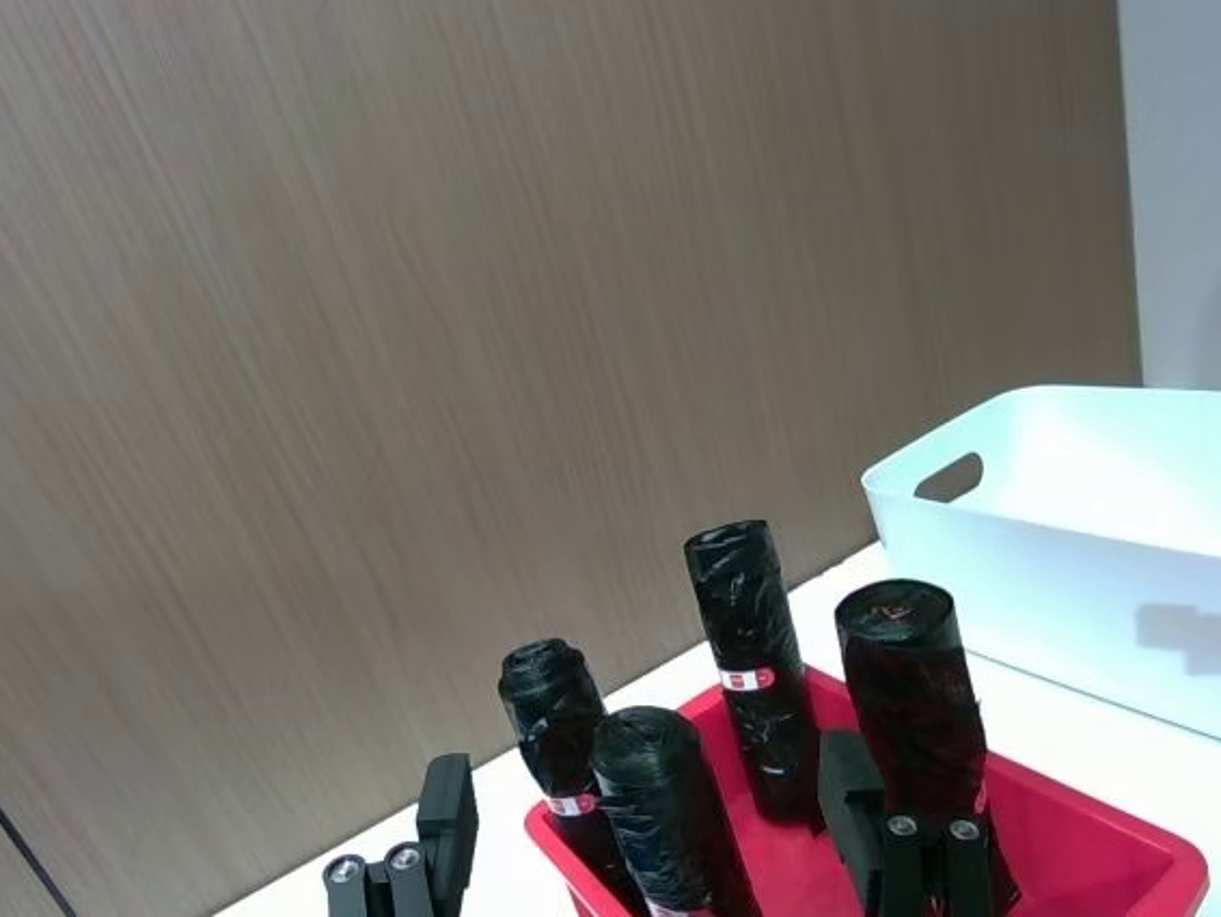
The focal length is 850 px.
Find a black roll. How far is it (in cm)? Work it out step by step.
Pixel: (663, 805)
Endpoints: (623, 852), (726, 816)
Apparent span = sqrt((726 - 623)^2 + (852 - 816)^2) = 109 px
Actual span ≈ 4.0 cm
Depth = focal length * actual span / apparent span = 850 * 4.0 / 109 = 31.2 cm
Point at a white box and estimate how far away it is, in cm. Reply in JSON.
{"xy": [1118, 555], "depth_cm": 42.1}
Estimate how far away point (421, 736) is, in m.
0.584
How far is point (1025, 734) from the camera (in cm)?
47.9
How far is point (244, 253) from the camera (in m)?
0.483
